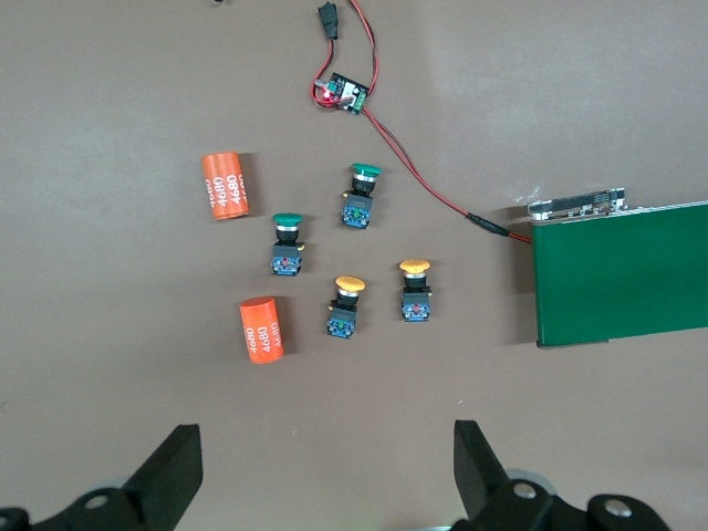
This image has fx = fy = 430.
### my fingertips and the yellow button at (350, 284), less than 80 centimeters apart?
yep

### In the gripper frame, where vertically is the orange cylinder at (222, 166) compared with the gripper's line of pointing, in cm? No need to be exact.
16 centimeters up

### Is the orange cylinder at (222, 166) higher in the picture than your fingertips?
yep

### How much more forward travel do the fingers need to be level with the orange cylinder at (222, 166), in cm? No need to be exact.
38 centimeters

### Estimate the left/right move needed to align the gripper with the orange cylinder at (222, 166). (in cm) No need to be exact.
16 centimeters to the left

